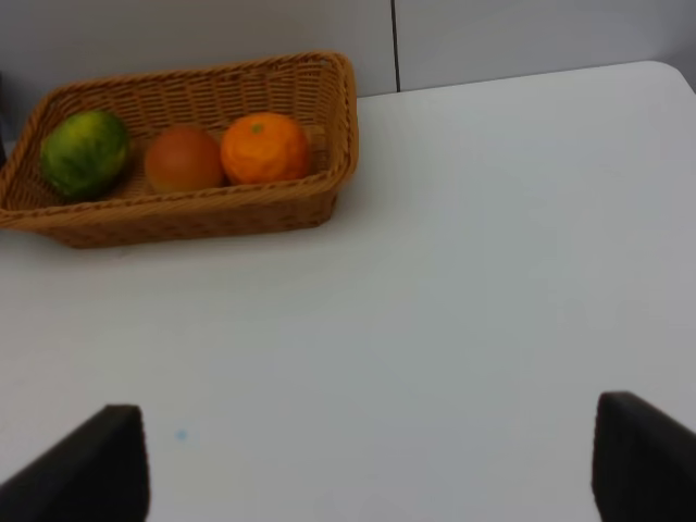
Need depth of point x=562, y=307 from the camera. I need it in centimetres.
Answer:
47.4 cm
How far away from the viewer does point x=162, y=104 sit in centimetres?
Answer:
65.7 cm
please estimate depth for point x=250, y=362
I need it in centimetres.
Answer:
47.2 cm
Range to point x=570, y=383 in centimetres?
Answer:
43.1 cm
